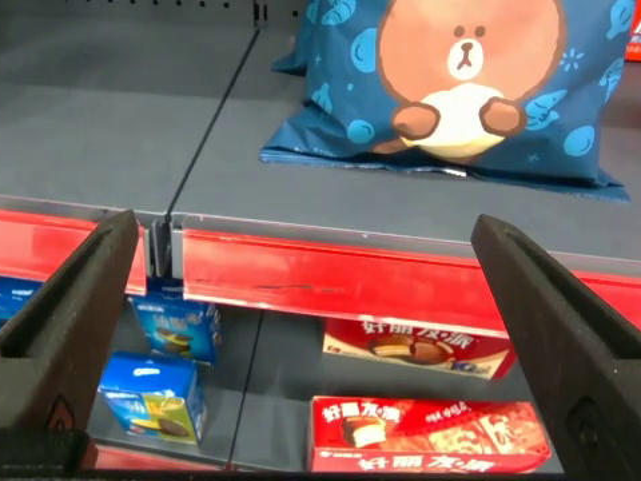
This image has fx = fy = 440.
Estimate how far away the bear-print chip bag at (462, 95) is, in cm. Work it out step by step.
Real size: about 15.4 cm
Edges: (308, 91), (608, 100)
Size in pixels = sqrt((608 - 308)^2 + (100 - 91)^2) = 300 px
Depth = focal length * real size / size in pixels = 440 * 15.4 / 300 = 22.6 cm
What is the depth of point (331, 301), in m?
0.244
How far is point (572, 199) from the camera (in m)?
0.247
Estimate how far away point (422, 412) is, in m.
0.476
